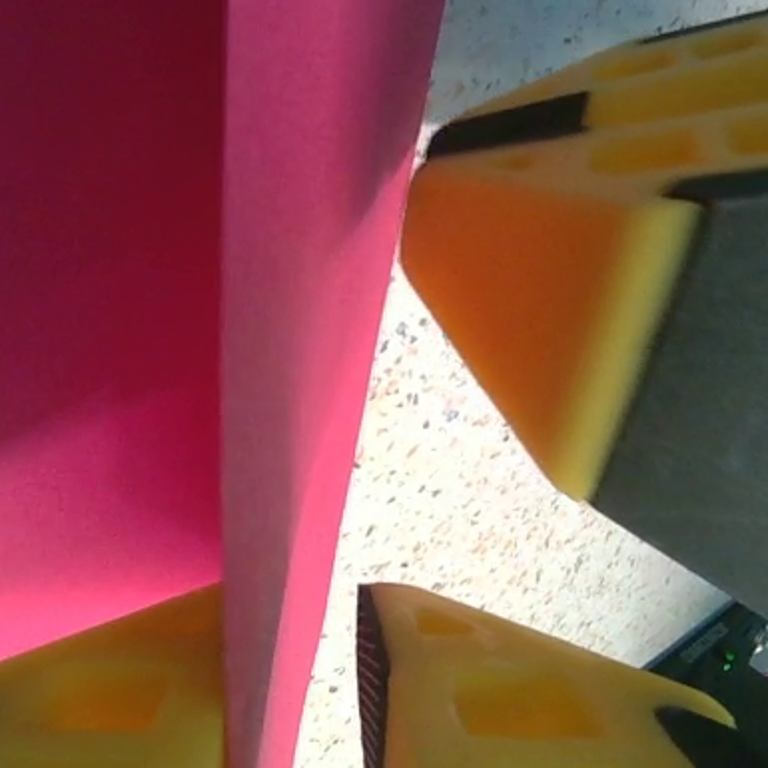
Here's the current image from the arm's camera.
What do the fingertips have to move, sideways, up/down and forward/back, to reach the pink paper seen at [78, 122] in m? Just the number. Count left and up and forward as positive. (0.028, 0.053, 0.024)
